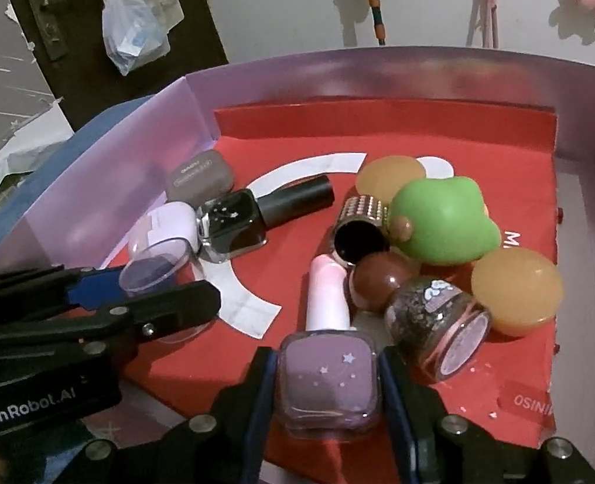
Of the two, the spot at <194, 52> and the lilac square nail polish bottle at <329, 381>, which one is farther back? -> The spot at <194, 52> sits farther back.
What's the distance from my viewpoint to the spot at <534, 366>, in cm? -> 10.5 cm or so.
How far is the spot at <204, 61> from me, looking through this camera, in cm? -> Looks like 130.5 cm.
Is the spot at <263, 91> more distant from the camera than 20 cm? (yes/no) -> Yes.
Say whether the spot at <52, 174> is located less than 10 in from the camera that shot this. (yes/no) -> No.
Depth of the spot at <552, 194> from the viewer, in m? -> The camera is 0.155 m from the spot at <552, 194>.
